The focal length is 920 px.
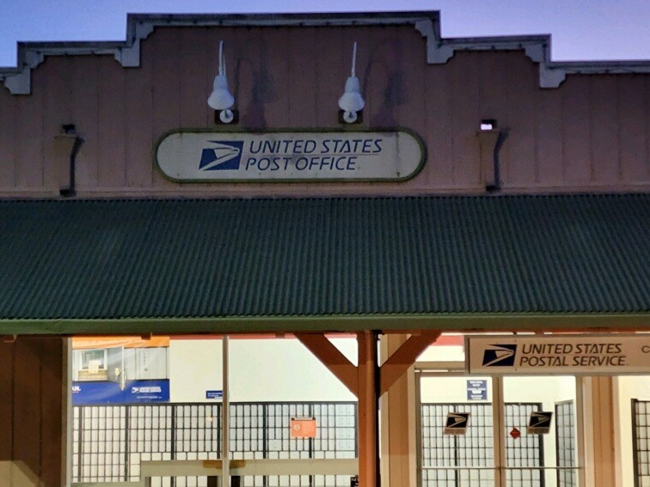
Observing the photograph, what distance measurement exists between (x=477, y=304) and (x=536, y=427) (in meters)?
3.45

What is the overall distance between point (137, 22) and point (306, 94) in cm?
244

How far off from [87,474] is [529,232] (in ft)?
20.8

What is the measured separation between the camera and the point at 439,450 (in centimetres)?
1188

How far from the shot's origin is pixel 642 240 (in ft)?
34.8

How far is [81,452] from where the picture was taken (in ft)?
38.7

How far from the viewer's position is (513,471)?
11886 millimetres

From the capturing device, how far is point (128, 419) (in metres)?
11.9

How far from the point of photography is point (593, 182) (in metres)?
11.9

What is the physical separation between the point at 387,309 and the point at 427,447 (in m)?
3.39

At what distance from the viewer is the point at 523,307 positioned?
9234 mm

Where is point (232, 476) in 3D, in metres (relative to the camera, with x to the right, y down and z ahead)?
(-1.19, 2.99, 11.68)

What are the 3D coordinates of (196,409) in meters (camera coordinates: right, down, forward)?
(-1.67, 2.15, 11.83)

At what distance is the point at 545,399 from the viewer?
12068 mm

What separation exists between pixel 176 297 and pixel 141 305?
1.22ft

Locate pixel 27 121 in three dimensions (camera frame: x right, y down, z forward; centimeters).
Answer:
(-394, -162, 1219)

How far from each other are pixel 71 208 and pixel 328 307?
4.22m

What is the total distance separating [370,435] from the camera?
9.81 meters
